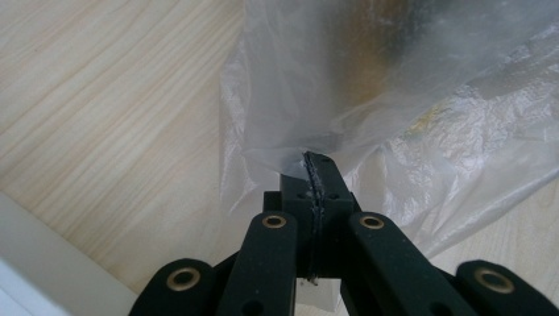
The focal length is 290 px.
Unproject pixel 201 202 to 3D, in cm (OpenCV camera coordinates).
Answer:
(-4.5, 2.5, 16.3)

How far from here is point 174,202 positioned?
0.163 metres

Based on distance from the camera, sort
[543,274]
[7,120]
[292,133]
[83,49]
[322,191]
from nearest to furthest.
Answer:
[322,191] < [292,133] < [543,274] < [7,120] < [83,49]

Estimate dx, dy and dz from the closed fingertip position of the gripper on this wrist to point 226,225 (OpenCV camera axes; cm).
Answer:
(-3.9, 3.0, 4.5)

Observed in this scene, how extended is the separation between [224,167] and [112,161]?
67mm

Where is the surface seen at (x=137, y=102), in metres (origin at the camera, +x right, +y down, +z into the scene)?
(-0.092, -0.037, 0.185)

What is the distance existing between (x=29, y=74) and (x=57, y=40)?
0.031 m

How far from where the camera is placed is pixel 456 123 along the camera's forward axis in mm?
176

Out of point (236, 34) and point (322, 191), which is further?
point (236, 34)

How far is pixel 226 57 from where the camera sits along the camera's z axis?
0.200m

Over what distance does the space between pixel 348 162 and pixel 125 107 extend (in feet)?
0.473

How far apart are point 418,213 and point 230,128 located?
12.2cm

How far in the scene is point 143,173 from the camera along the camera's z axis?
6.63 inches

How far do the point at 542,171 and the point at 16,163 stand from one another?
1.032ft

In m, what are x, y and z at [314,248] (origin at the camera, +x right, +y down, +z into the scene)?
(0.010, 0.025, 0.081)

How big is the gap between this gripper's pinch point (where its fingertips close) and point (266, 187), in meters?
0.052

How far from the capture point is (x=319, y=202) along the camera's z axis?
0.082 meters

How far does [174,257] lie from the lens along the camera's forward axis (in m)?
0.152

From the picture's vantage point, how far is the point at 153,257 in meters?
0.152

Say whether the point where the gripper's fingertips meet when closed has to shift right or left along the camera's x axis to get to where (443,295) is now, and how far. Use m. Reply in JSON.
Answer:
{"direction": "right", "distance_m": 0.018}

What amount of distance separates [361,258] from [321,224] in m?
0.018

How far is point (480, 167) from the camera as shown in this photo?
0.559 feet

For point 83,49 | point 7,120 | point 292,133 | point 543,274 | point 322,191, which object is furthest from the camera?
point 83,49

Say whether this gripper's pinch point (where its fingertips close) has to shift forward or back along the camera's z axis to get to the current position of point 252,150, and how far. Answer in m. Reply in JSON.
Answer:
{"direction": "forward", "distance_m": 0.045}

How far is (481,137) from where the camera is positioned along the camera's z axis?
6.87 inches

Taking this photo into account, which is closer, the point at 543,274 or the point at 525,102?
the point at 543,274

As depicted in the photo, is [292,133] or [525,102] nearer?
[292,133]
